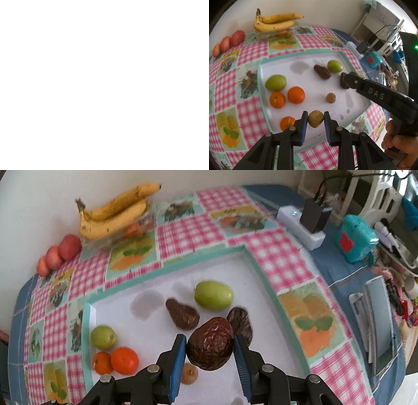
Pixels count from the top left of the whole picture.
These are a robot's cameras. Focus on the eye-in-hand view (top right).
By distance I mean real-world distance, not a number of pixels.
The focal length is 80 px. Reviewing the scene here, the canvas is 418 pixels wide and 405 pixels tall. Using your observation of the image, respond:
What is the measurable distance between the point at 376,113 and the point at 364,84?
0.291 m

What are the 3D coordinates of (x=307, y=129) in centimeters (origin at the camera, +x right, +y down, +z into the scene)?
(-1.6, 8.6, 17.1)

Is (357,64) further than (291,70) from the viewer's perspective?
Yes

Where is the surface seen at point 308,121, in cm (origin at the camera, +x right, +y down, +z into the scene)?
(-1.0, 4.5, 11.5)

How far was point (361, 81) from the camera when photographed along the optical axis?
82mm

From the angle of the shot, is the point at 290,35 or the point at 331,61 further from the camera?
the point at 290,35

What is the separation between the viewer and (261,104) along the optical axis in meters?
0.136

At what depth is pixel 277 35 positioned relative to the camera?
0.796ft

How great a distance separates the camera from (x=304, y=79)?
8.46 inches

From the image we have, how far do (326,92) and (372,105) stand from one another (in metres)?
0.217

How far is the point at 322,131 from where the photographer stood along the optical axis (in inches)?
7.08

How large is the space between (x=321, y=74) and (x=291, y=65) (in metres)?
0.091

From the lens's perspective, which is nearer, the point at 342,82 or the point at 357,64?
the point at 342,82

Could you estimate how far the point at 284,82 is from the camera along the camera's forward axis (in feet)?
0.547

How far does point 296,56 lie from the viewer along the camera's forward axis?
21.9cm

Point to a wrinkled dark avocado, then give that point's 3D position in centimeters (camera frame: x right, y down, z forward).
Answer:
(323,72), at (2.2, -5.3, 21.1)

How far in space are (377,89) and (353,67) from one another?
23.0 cm

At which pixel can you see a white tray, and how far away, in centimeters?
[341,55], 28.4 centimeters

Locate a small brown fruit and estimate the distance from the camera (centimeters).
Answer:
(315,120), 11.1 centimeters

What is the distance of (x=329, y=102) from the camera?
19.9cm
